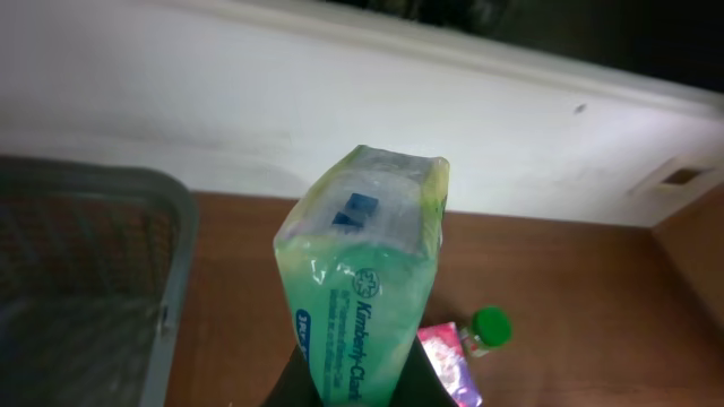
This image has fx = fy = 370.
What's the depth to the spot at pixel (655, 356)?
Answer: Approximately 80.0 cm.
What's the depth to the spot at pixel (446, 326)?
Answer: Approximately 64.4 cm.
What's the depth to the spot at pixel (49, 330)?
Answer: Approximately 49.5 cm.
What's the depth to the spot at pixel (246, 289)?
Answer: Approximately 63.8 cm.
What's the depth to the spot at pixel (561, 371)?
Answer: Approximately 71.1 cm.
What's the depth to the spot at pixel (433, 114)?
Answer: Approximately 64.9 cm.
